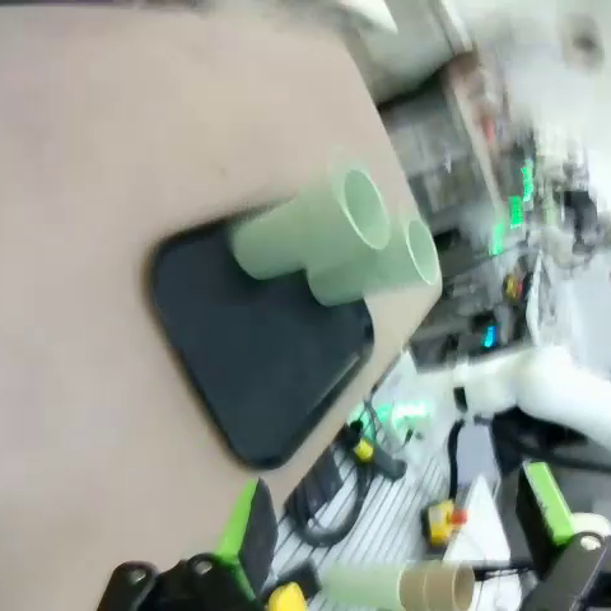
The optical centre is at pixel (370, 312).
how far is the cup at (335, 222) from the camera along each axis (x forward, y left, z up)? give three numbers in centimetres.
(42.9, 3.1, 8.5)
